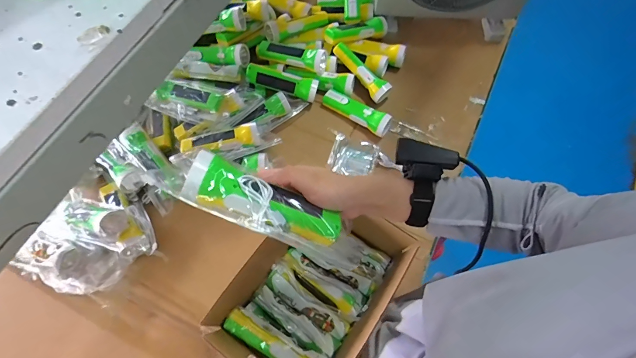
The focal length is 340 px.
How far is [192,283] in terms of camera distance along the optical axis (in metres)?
0.689

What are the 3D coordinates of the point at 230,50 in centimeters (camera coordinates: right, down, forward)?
(-20.5, -30.2, 80.8)

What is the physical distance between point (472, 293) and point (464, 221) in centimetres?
9.7

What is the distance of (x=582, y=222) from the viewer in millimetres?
295

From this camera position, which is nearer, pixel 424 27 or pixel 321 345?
pixel 321 345

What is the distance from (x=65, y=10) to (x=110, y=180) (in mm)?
542

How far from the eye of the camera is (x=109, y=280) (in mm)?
651

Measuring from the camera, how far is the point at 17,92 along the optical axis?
216 mm

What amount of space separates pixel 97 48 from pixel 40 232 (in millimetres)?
634

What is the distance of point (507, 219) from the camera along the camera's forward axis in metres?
0.375

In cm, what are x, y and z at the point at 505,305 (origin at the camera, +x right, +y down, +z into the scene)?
(14.5, 9.7, 26.4)

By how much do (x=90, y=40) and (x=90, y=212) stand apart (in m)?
0.537

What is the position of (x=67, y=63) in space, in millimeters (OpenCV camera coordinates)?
(-164, -76, 224)

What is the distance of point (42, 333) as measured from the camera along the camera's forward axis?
0.641m

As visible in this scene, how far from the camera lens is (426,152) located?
395 millimetres

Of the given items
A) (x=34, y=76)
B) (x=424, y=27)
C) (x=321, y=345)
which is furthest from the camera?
(x=424, y=27)

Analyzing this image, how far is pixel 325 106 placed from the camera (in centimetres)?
82.3

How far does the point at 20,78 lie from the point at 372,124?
64.2cm

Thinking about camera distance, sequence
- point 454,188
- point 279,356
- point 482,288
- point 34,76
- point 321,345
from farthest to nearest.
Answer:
point 321,345, point 279,356, point 454,188, point 482,288, point 34,76

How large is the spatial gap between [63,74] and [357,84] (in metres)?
0.692

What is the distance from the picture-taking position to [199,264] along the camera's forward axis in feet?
2.323

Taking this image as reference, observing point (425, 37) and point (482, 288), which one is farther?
point (425, 37)

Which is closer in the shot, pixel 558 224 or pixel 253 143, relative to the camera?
pixel 558 224
